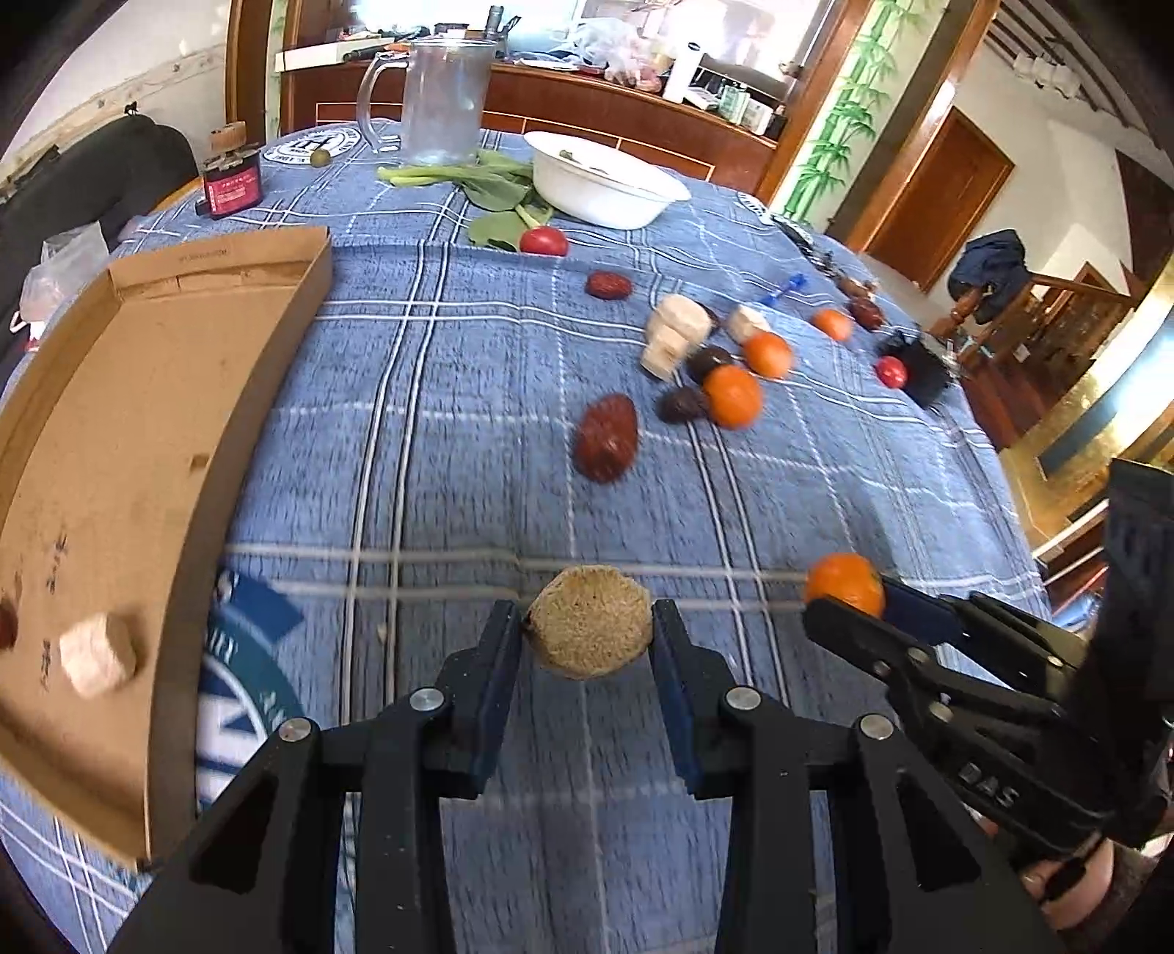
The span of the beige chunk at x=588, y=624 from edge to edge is 0.03m.
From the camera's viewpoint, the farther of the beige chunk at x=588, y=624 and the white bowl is the white bowl.
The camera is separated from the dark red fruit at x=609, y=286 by 0.26m.
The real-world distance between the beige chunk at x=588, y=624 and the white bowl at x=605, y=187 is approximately 0.32m.
